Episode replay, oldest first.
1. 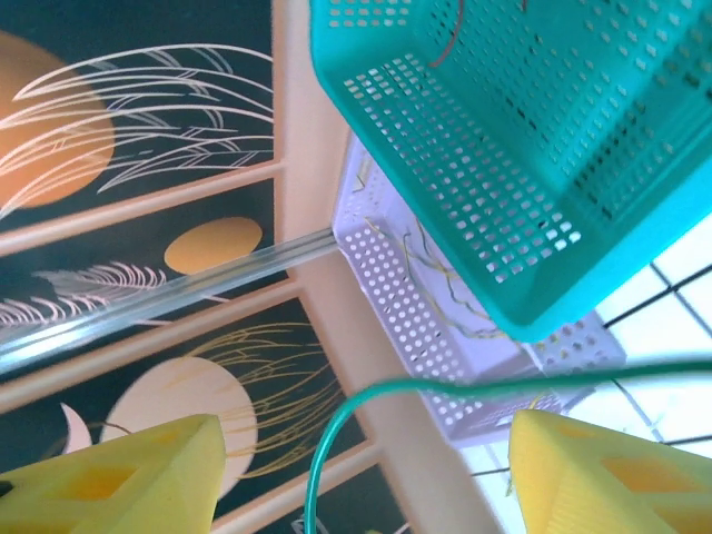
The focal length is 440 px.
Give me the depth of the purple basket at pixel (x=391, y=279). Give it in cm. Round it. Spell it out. sixty-two centimetres
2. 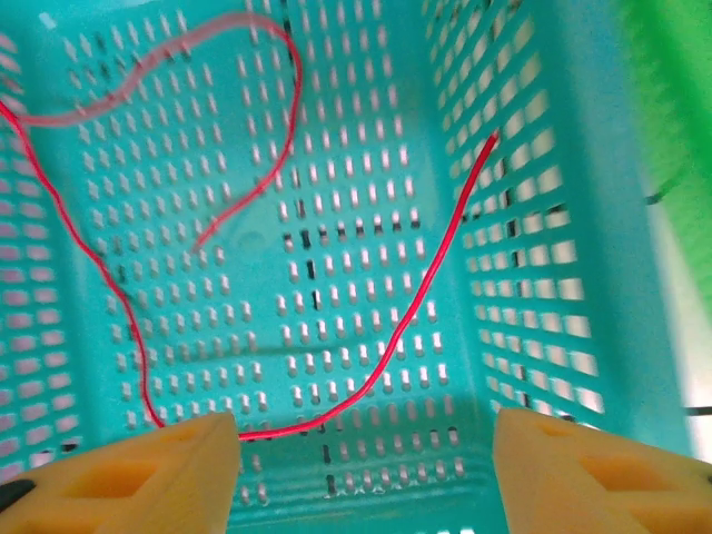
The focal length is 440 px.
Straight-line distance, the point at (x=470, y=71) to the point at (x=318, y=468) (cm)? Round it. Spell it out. nineteen centimetres
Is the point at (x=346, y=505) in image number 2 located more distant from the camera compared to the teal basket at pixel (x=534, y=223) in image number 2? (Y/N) Y
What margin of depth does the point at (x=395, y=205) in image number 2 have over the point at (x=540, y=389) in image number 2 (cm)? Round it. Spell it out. six centimetres
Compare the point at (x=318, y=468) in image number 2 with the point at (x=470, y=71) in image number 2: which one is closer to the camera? the point at (x=470, y=71) in image number 2
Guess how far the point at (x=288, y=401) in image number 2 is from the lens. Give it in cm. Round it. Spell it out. twenty-two centimetres
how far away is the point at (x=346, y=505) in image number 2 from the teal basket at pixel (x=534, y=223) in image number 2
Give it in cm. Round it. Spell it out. sixteen centimetres
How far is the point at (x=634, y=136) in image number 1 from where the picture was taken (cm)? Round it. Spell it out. twenty-eight centimetres
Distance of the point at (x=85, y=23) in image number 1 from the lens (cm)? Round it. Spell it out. forty centimetres
